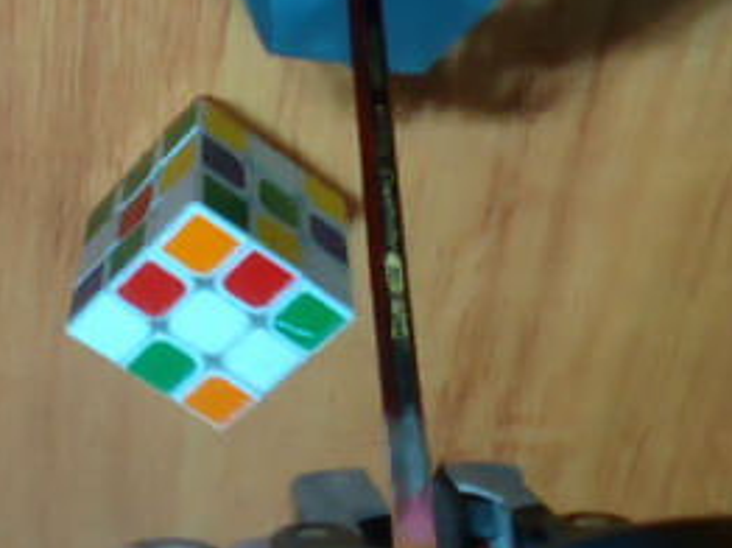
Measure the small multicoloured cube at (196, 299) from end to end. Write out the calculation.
True size ≈ 7.3 cm
Edge pixels: (140, 375), (295, 166)
Apparent size = √((295 - 140)² + (375 - 166)²) = 260 px
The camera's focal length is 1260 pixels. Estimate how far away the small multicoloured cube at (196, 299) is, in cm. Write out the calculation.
Depth = focal length · true size / apparent size = 1260 · 7.3 / 260 = 35.4 cm
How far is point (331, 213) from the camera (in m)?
0.356
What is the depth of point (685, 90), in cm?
34.6
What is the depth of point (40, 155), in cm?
36.7
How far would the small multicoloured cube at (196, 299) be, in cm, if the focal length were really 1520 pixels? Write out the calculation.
Depth = focal length · true size / apparent size = 1520 · 7.3 / 260 = 42.7 cm
